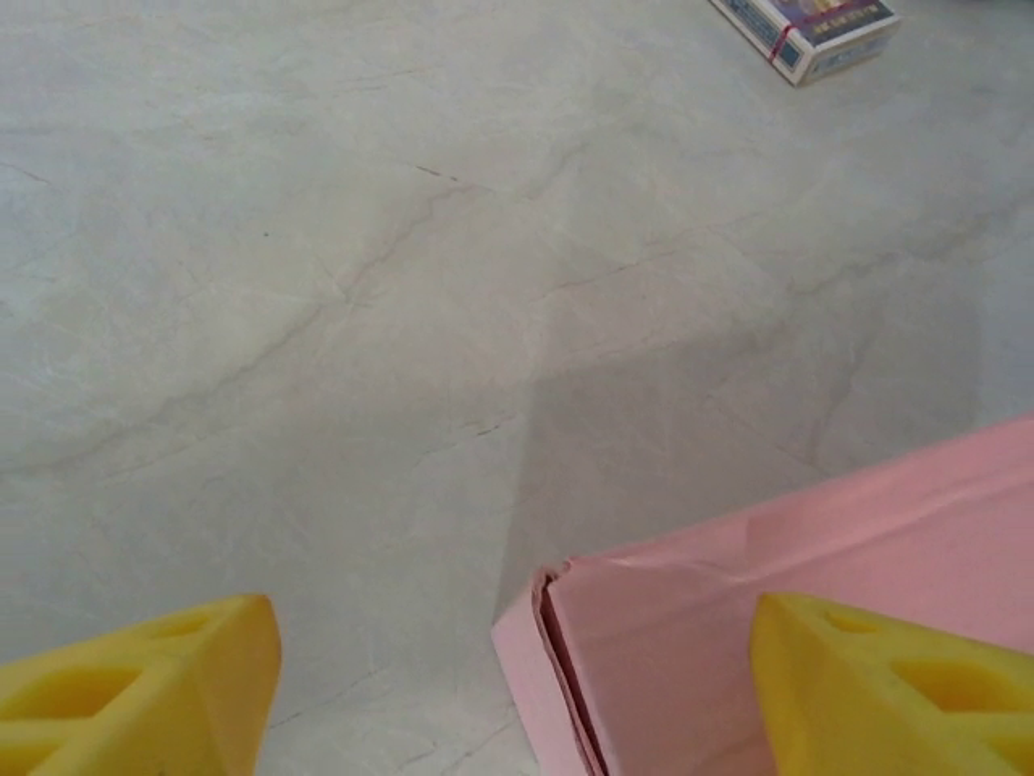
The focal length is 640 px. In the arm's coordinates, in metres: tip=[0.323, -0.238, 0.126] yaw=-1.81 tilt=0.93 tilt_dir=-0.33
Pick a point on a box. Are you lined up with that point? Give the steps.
Box: at (810, 39)
Spot straight below the gripper: (471, 669)
Error right in the picture ≈ 0.148 m
Error up in the picture ≈ 0.258 m
Picture right, in the arm's axes = (cos(yaw), sin(yaw)) = (cos(-1.81), sin(-1.81)) = (-0.237, -0.972)
Picture up, in the arm's axes = (-sin(yaw), cos(yaw)) = (0.972, -0.237)
Move = error right × picture right + error up × picture up = 0.148 × (-0.237, -0.972) + 0.258 × (0.972, -0.237) = (0.216, -0.205) m
Target = tip + move = (0.323, -0.238) + (0.216, -0.205) = (0.539, -0.443) m
Distance to move = √(0.216² + (-0.205)²) = 0.298 m
Lined up (within 0.02 m)? 0.298 ≥ 0.02, so no
